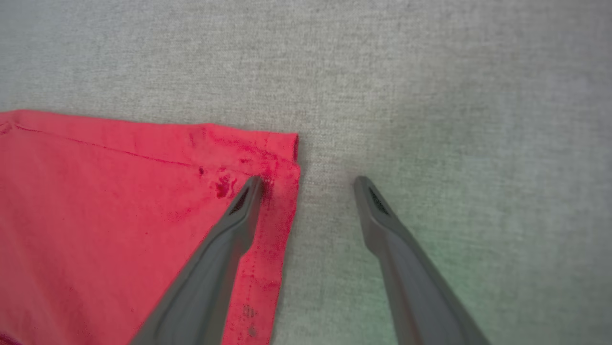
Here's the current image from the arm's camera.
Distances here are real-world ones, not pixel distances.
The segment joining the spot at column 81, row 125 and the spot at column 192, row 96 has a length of 7.8 centimetres.
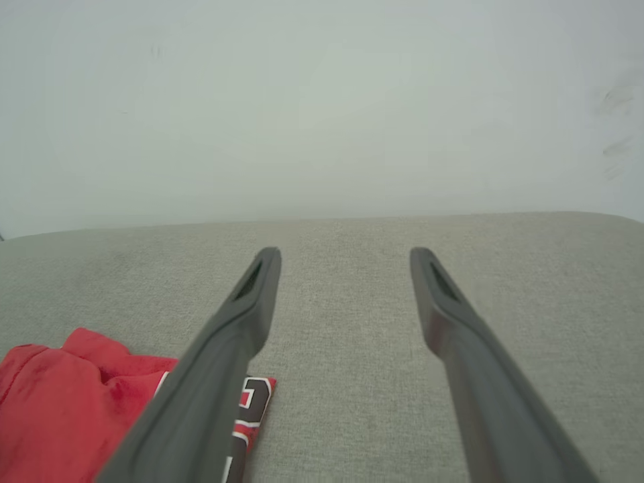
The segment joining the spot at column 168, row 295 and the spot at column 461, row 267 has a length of 31.8 centimetres.
